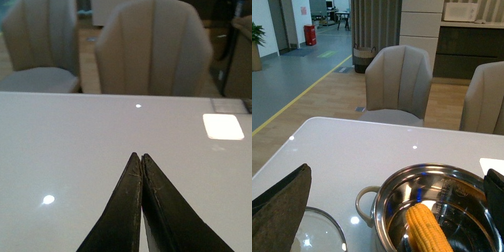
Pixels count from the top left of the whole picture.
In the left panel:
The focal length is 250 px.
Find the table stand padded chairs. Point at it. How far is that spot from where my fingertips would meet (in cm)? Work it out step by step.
Where the fingertips would meet: at (139, 162), depth ≈ 10.0 cm
Table stand padded chairs: at (154, 47), depth ≈ 99.5 cm
Ahead = object depth − fingertip depth = 99.5 − 10.0 = 89.5 cm
Right of the fingertips ≈ 13.2 cm
Down from the fingertips ≈ -25.6 cm
Total distance = √(ahead² + right² + down²) = √(89.5² + 13.2² + (-25.6)²) = 94.0 cm
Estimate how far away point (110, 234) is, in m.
0.061
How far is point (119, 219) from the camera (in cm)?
6.6
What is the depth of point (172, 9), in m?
0.948
